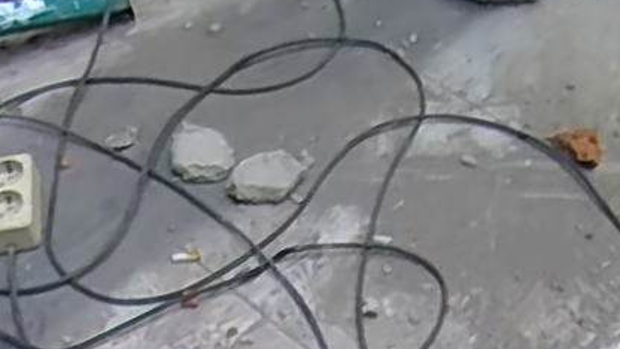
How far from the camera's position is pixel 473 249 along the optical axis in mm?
951

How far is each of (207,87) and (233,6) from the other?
0.168 meters

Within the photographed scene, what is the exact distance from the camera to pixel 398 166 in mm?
1031

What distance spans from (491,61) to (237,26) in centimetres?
34.5

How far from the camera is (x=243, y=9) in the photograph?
1219mm

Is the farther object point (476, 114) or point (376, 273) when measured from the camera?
point (476, 114)

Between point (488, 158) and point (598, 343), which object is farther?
point (488, 158)

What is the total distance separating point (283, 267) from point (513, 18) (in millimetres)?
533

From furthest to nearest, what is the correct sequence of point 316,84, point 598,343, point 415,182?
point 316,84 > point 415,182 > point 598,343

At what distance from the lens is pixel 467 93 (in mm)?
1119

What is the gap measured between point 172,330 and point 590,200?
496mm

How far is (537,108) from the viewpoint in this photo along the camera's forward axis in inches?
43.28

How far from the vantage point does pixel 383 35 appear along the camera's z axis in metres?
1.187

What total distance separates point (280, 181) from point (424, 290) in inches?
8.01

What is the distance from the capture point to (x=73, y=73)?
44.35 inches

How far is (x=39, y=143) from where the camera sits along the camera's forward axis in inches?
40.84

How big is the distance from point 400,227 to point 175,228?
248 millimetres

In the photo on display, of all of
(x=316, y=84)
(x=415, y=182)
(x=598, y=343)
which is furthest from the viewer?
(x=316, y=84)

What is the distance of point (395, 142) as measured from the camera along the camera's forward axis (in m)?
1.054

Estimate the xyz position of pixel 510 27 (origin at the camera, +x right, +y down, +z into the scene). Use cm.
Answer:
(28.0, -20.5, 120.5)

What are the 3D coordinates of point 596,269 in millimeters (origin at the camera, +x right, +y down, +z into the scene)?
(317, 104, 936)

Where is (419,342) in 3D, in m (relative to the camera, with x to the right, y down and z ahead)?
(0.111, 0.170, 0.872)

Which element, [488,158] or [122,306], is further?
[488,158]
